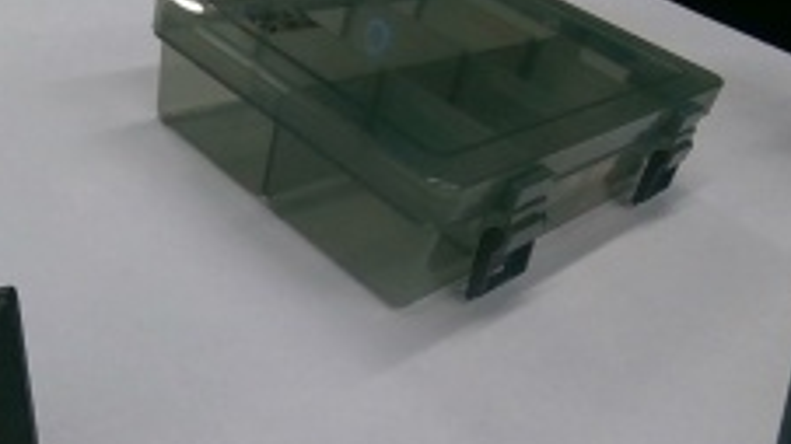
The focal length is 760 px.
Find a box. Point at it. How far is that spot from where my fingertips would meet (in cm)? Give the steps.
Where the fingertips would meet: pixel (392, 314), depth: about 11.2 cm
Box: pixel (425, 106), depth: about 23.7 cm
Ahead = object depth - fingertip depth = 23.7 - 11.2 = 12.5 cm
Right of the fingertips: about 2.1 cm
Down from the fingertips: about -6.3 cm
Distance = sqrt(ahead^2 + right^2 + down^2) = sqrt(12.5^2 + 2.1^2 + (-6.3)^2) = 14.2 cm
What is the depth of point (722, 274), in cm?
29.0
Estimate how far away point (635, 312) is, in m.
0.26
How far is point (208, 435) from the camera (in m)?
0.18
